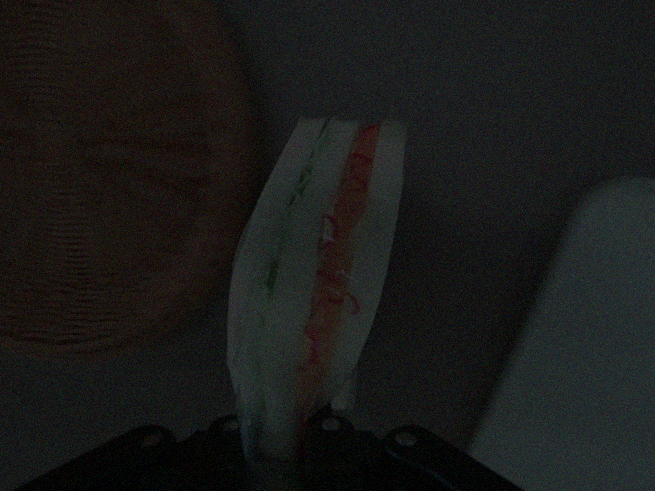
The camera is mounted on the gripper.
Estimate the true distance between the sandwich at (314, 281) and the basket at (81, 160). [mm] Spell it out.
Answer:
Two hundred fifty-five millimetres
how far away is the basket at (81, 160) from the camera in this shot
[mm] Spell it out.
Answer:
Three hundred seven millimetres
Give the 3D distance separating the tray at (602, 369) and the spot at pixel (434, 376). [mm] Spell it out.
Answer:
One hundred thirteen millimetres
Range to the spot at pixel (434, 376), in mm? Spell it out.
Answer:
Three hundred twenty-seven millimetres
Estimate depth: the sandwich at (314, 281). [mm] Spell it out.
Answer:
One hundred twenty-seven millimetres
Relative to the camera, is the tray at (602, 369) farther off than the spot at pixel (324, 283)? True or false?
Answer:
True
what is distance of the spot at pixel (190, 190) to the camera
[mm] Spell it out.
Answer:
Three hundred one millimetres
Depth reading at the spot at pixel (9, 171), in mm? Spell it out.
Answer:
Three hundred eighteen millimetres
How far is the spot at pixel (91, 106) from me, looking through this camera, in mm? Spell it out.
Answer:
Two hundred ninety-seven millimetres
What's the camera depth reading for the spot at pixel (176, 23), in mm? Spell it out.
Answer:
Two hundred seventy millimetres
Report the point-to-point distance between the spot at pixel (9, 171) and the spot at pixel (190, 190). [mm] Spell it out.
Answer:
One hundred thirty-six millimetres
